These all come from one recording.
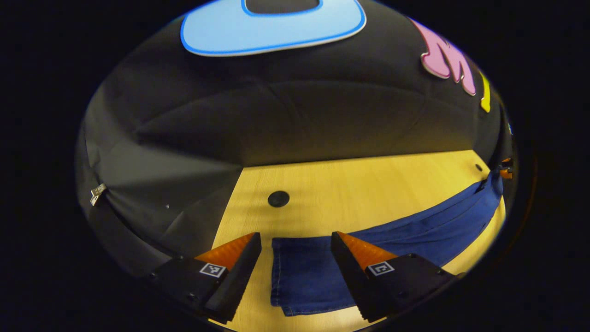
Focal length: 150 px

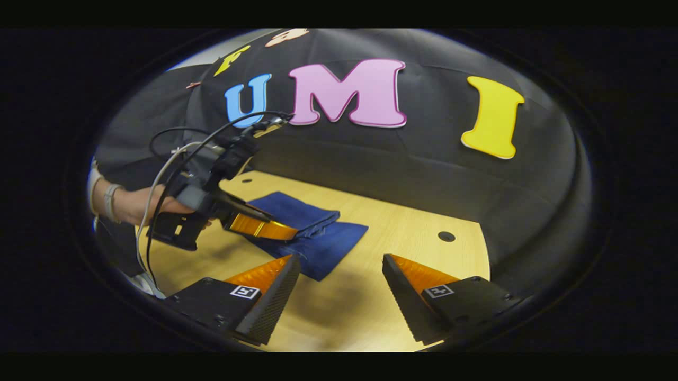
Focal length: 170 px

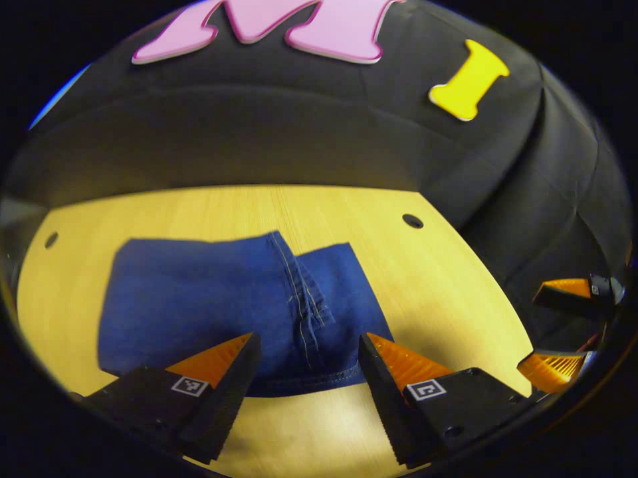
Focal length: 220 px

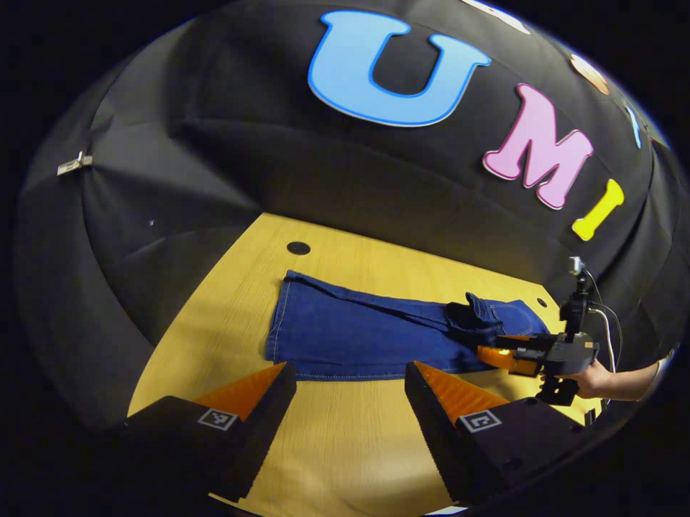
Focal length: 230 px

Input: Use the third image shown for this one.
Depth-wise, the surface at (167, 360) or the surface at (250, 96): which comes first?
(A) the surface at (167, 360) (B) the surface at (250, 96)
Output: A
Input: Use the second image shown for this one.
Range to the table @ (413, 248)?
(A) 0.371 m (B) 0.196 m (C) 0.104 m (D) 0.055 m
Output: A
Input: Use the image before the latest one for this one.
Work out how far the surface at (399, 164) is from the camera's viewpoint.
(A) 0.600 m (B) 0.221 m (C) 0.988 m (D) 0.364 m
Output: D
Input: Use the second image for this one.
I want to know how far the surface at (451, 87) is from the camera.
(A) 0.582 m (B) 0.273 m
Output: B
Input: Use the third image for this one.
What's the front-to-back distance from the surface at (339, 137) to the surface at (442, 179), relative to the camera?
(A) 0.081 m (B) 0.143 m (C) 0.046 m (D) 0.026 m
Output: B
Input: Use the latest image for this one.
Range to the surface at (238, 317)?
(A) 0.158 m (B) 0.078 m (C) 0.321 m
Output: C
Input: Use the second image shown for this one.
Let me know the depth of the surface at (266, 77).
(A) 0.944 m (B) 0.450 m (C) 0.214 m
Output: B
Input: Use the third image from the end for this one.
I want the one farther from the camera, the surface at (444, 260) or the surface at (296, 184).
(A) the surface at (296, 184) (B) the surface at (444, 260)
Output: A
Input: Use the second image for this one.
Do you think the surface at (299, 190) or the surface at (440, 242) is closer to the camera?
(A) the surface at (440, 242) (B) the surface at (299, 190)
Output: A
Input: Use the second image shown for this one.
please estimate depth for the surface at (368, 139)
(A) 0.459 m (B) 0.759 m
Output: A
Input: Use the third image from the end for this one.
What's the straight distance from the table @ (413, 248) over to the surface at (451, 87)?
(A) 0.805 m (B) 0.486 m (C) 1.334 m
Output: B
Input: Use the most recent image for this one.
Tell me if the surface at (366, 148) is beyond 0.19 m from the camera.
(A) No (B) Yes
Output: B
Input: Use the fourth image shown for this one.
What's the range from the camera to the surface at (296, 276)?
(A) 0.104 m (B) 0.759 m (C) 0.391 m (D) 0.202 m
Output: C
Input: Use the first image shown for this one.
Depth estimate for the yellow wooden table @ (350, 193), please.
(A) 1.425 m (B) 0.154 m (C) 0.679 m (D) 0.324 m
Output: D
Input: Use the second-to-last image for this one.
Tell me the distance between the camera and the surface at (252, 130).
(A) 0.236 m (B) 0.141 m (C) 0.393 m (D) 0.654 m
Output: A
